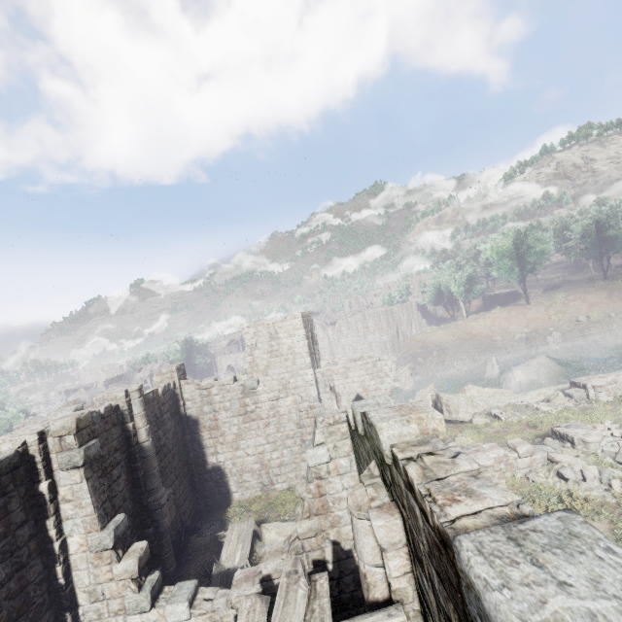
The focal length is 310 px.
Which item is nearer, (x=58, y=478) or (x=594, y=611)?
(x=594, y=611)

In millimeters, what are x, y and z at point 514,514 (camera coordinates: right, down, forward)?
(1405, 1405, 2146)

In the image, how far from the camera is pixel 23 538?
7930 mm

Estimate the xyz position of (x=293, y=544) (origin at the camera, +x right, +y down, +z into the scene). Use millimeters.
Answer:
(-490, 6729, 8953)

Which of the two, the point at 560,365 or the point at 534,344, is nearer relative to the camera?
the point at 560,365

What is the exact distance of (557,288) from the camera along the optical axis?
56.5 meters

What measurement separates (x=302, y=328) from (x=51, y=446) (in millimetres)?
15635

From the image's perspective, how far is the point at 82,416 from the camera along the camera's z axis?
9.23 metres

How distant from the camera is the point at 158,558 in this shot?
503 inches

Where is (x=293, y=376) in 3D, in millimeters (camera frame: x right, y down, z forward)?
(-1322, 4822, 22859)

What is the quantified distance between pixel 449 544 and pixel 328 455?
7249mm

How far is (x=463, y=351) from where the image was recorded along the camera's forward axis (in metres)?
44.8

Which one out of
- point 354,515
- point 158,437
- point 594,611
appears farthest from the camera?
point 158,437

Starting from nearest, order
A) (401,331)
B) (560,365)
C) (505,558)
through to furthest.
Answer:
(505,558) < (560,365) < (401,331)

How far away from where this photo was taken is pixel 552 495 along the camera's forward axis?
12.0 meters

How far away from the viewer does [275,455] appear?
18.0 meters

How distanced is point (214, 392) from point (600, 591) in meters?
18.4

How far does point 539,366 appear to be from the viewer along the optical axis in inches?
1258

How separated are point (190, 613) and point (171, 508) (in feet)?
18.0

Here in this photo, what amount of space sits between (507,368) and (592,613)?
39.7 metres

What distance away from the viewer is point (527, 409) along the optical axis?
18.6 metres

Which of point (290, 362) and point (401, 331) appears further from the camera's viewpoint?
point (401, 331)

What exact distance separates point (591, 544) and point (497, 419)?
20655 mm
